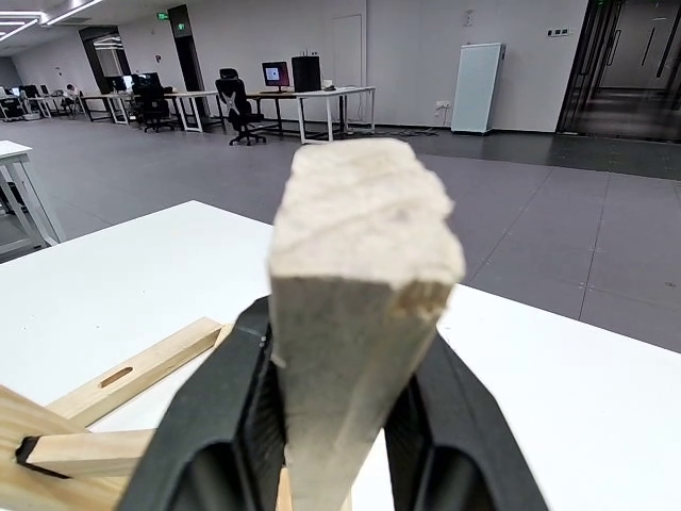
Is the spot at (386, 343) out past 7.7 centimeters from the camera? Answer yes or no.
no
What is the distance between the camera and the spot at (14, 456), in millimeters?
153 millimeters
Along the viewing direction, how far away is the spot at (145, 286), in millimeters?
477 millimeters
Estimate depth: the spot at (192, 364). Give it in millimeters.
339 millimeters
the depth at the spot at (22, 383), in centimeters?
32.9 centimeters
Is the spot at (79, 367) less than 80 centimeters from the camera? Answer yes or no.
yes
